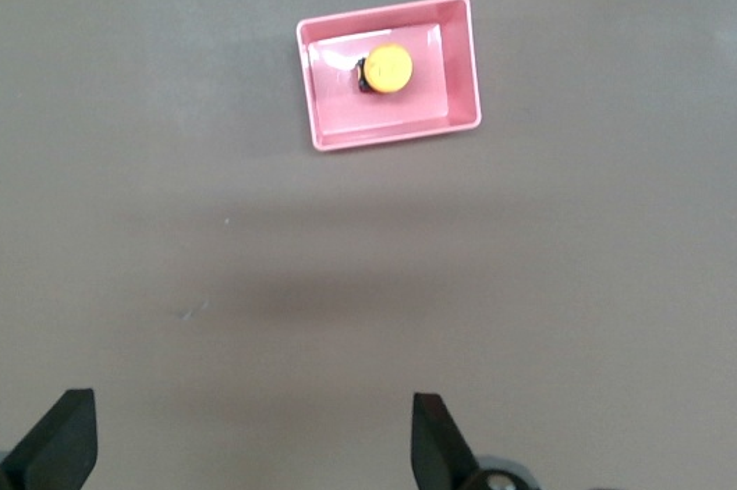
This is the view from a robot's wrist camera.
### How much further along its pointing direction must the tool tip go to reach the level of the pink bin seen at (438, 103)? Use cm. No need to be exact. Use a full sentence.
The approach depth from the fingertips to the pink bin seen at (438, 103) is about 37 cm.

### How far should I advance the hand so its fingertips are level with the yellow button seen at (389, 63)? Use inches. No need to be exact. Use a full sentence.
For the fingertips to be even with the yellow button seen at (389, 63), the arm must advance 11 in.

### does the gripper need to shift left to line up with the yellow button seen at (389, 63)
No.

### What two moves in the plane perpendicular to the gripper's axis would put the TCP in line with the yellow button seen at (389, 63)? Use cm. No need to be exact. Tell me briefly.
Go 9 cm to the right and 15 cm up.

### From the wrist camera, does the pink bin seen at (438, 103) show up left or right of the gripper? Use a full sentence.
The pink bin seen at (438, 103) lies to the gripper's right.

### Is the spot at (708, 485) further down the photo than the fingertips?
Yes.

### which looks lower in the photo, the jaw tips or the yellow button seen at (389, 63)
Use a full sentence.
The jaw tips are lower in the photo.

